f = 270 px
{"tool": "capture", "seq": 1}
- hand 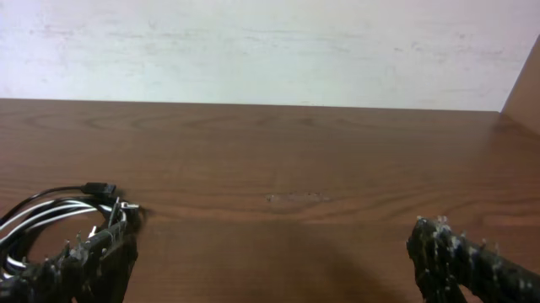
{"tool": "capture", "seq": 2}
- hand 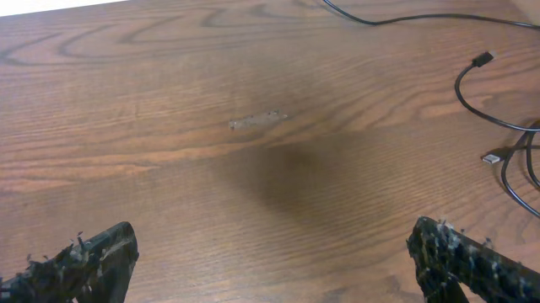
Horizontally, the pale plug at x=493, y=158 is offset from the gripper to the right.
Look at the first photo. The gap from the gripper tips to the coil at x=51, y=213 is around 0.329 m.
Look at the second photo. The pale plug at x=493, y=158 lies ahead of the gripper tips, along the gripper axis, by 0.245 m.
